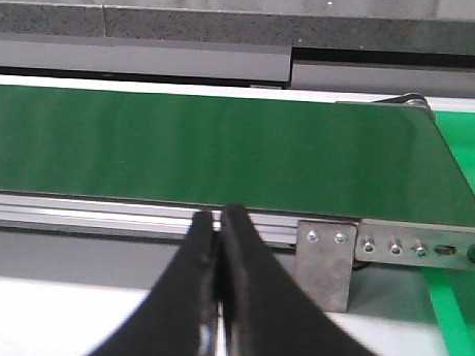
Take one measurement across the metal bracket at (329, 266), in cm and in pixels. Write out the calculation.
Actual size ≈ 3.2 cm
Opposite edges: (296, 262), (352, 269)
Apparent size = √((352 - 296)² + (269 - 262)²) = 56 px
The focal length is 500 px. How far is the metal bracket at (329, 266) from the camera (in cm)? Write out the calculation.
Depth = focal length × actual size / apparent size = 500 × 3.2 / 56 = 28.6 cm
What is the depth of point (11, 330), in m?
0.305
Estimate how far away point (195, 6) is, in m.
0.581
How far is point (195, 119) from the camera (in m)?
0.391
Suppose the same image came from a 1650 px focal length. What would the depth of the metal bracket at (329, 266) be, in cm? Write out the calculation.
Depth = focal length × actual size / apparent size = 1650 × 3.2 / 56 = 94.3 cm
